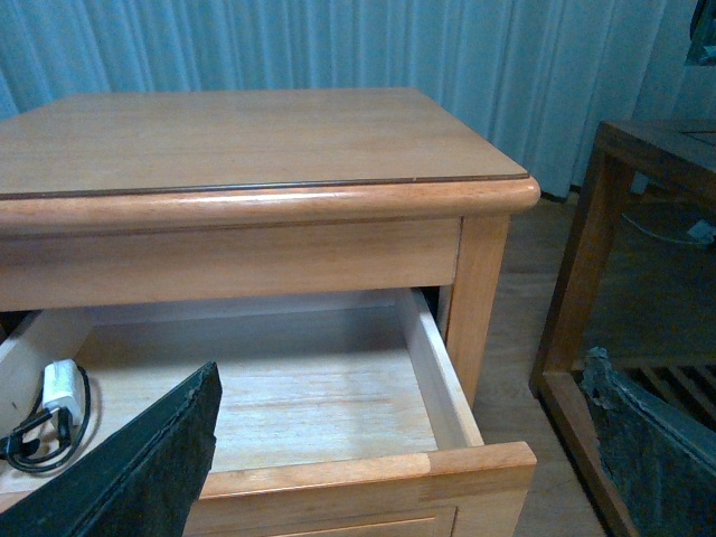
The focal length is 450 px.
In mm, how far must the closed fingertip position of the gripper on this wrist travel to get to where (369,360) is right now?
348

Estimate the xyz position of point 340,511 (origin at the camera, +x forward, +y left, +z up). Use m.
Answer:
(0.231, 0.009, -0.124)

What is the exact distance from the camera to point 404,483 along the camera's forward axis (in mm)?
225

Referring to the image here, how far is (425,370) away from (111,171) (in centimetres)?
29.1

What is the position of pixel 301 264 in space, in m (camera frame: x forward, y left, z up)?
(0.330, 0.042, 0.007)

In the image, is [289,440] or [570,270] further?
[570,270]

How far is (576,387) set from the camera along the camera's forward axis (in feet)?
2.39

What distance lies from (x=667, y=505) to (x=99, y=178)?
0.35 m

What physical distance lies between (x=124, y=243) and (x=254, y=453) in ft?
0.62

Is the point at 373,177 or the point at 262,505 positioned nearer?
the point at 262,505

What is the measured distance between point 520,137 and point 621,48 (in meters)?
0.37

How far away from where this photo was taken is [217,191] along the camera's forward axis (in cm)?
29.1

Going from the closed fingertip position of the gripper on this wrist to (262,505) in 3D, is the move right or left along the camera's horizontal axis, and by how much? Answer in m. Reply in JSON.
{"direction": "left", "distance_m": 0.056}

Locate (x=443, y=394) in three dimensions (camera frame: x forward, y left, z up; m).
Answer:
(0.330, -0.063, -0.089)

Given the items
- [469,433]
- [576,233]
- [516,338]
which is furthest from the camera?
[516,338]

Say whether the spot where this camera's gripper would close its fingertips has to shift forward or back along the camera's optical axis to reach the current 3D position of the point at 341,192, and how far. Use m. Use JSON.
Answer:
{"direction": "forward", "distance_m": 0.197}

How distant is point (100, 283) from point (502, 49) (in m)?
1.35

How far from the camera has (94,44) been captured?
121.0 cm

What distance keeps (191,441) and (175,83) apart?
1423 millimetres

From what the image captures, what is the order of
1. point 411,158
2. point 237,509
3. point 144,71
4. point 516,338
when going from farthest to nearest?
point 144,71 → point 516,338 → point 411,158 → point 237,509

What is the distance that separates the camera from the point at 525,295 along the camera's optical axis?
1.06m

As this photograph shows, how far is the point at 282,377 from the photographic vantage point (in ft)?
1.40

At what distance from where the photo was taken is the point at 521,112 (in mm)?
1413

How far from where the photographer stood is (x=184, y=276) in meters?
0.33

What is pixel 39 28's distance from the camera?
3.859 ft

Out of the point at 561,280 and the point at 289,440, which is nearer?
the point at 289,440

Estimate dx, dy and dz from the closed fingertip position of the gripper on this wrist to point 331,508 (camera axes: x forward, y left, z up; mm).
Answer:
(128, 22, -98)
